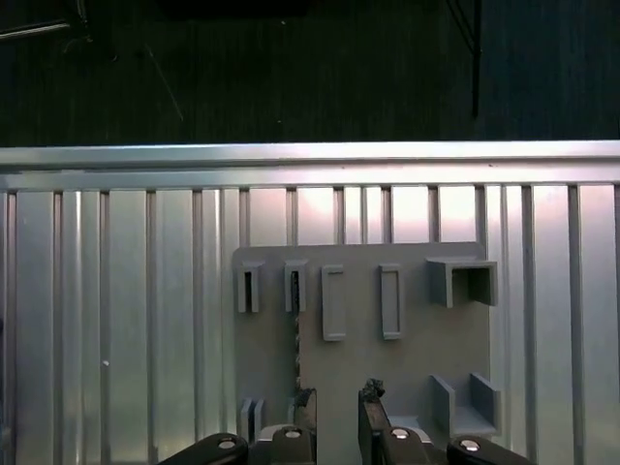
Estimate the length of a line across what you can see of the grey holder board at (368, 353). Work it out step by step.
True size ≈ 20.8 cm
Endpoints: (237, 357), (488, 351)
Size in the image = √((488 - 237)² + (357 - 351)²) = 251 px
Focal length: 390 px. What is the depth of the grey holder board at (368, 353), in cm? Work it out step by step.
Distance = focal length × true size / size in the image = 390 × 20.8 / 251 = 32.3 cm
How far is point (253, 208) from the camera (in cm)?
32.4
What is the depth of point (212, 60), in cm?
113.4
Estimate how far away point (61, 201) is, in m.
0.326
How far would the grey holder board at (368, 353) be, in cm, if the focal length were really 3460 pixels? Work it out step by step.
Distance = focal length × true size / size in the image = 3460 × 20.8 / 251 = 286.7 cm
